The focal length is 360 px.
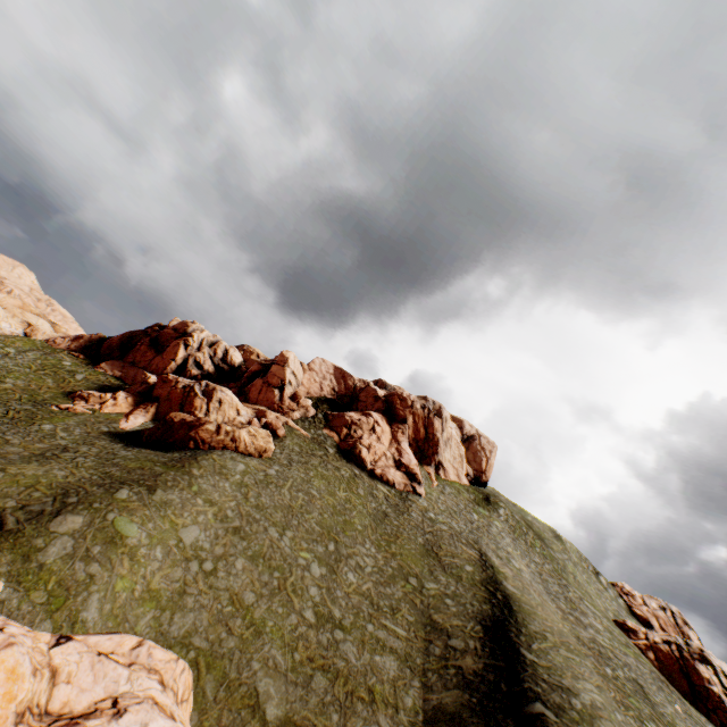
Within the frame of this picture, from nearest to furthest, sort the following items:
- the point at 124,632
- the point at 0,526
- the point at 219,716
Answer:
the point at 219,716
the point at 124,632
the point at 0,526

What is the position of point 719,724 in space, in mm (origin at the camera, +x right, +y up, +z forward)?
(33462, -33889, 34156)

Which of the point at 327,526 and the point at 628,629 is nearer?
the point at 327,526

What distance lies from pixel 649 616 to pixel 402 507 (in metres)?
49.4

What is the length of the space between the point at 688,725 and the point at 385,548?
2762 cm

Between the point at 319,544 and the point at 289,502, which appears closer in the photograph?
the point at 319,544

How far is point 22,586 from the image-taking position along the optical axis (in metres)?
15.2

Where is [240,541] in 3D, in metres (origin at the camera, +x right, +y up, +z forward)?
(-8.23, -11.88, 24.28)

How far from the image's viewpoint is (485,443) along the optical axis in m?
65.7

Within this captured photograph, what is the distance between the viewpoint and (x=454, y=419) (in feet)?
214

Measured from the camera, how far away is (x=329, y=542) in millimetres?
29141

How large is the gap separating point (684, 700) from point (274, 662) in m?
43.3

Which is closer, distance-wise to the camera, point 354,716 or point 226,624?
point 354,716

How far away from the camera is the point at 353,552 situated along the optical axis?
29484 millimetres

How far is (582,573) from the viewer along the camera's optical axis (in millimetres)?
55750

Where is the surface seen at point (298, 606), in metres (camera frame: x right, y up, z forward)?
(-3.96, -14.70, 22.03)

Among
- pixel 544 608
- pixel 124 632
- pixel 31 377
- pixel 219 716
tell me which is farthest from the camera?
pixel 31 377

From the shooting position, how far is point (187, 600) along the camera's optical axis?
18.9m

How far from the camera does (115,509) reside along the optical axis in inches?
808

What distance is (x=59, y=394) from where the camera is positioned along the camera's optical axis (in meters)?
36.8

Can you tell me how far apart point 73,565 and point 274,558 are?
1140 centimetres

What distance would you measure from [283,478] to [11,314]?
45.4 m

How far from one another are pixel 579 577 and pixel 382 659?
45032mm
